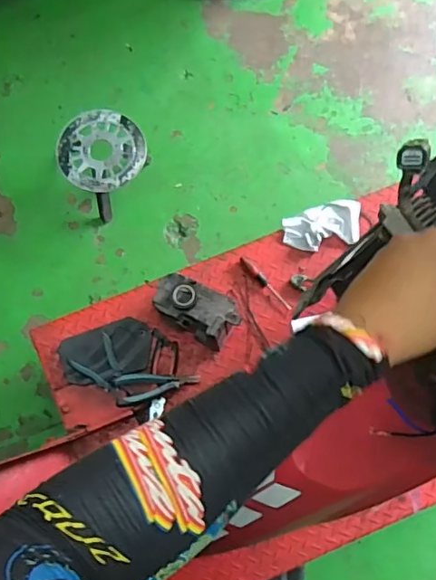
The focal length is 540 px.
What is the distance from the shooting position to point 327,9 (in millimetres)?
1714

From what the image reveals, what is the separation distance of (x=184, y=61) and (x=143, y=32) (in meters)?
0.147

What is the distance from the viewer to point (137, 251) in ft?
4.761

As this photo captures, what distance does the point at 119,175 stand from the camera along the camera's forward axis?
53.94 inches

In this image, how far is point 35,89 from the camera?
162.3 centimetres

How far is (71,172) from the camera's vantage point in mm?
1371

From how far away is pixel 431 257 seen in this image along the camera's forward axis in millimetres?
362

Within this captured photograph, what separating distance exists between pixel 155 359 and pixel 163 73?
866mm

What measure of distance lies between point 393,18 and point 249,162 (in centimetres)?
61.8

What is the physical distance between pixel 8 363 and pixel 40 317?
143 mm

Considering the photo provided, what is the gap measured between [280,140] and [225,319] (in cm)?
64.8

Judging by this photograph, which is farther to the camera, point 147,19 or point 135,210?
point 147,19

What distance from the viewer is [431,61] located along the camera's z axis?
5.449ft

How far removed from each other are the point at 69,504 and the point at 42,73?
1.592 metres

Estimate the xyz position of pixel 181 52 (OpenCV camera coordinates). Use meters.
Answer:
(-0.105, -0.664, 1.634)

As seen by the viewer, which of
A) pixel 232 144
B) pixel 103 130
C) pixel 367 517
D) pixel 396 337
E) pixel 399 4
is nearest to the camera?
pixel 396 337

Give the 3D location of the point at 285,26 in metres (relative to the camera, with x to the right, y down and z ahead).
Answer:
(0.192, -0.746, 1.679)

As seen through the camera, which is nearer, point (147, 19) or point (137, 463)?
point (137, 463)

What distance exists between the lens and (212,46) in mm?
1644

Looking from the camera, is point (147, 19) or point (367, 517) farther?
point (147, 19)

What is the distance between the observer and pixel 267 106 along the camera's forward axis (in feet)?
5.203

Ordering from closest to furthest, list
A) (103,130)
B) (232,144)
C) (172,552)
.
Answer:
(172,552) < (103,130) < (232,144)

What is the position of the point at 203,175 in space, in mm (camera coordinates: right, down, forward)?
(-41, -302, 1522)
